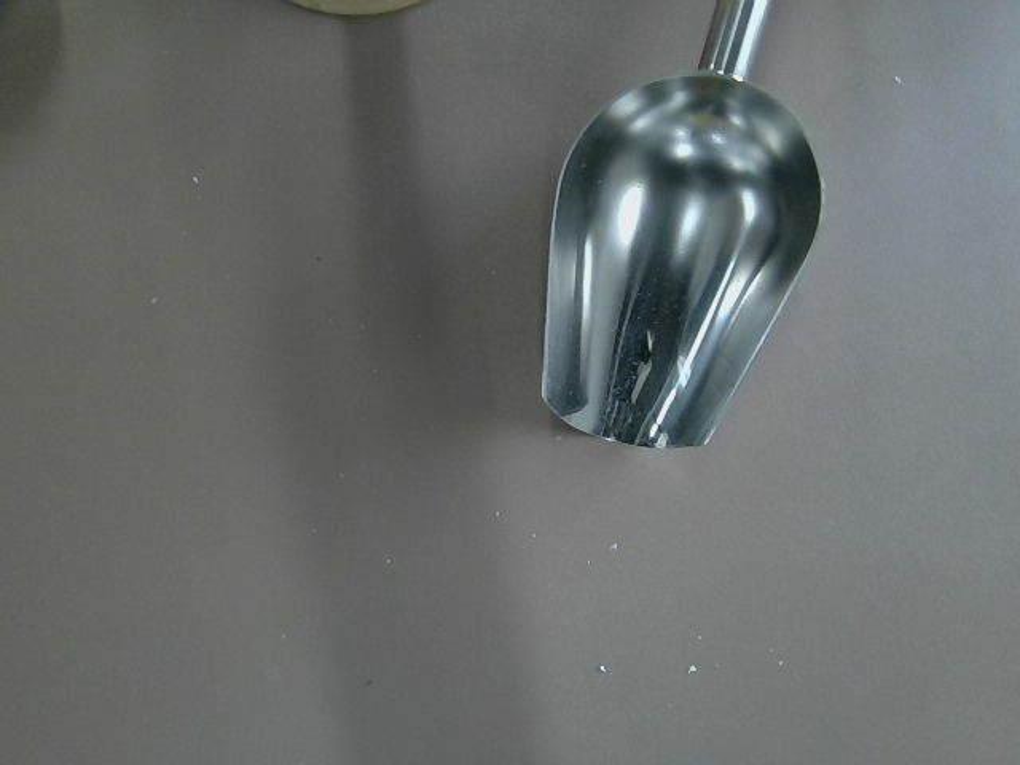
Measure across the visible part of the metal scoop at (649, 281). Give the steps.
Real size ~ 14.5 cm
Endpoints: (577, 427), (748, 85)
Apparent size = sqrt((748 - 577)**2 + (427 - 85)**2) = 382 px
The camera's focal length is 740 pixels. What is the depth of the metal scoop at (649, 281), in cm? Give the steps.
Distance from the camera = focal length * real size / apparent size = 740 * 14.5 / 382 = 28.1 cm
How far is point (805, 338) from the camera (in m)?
0.31
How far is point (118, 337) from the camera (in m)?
0.34
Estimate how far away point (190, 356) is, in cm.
33.5
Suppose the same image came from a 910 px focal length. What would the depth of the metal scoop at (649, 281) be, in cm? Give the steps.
Distance from the camera = focal length * real size / apparent size = 910 * 14.5 / 382 = 34.5 cm
